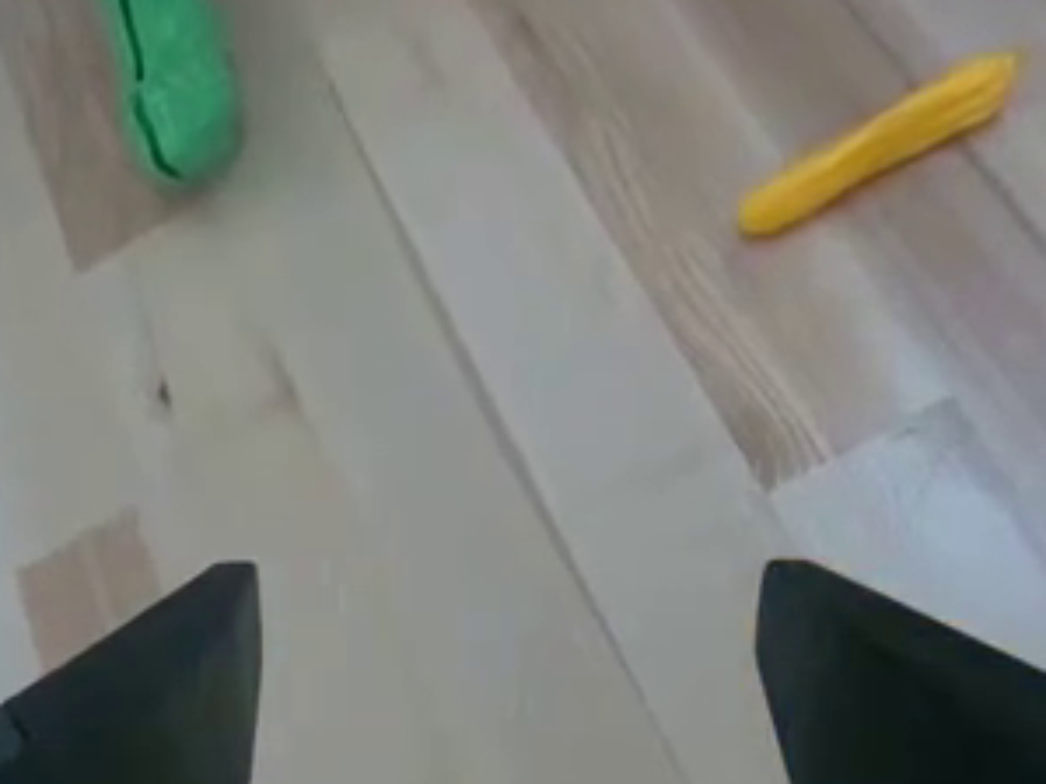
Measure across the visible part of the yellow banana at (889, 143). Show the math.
Physical size ≈ 6.8 cm
Endpoints: (740, 230), (1015, 70)
Size in the image = sqrt((1015 - 740)^2 + (230 - 70)^2) = 318 px
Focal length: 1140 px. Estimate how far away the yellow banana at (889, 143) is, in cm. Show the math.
Depth = focal length * physical size / size in the image = 1140 * 6.8 / 318 = 24.4 cm
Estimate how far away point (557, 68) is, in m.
0.30
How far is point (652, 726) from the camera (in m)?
0.24
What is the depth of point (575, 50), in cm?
29.7
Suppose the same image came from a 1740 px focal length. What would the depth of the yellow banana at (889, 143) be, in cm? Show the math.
Depth = focal length * physical size / size in the image = 1740 * 6.8 / 318 = 37.2 cm
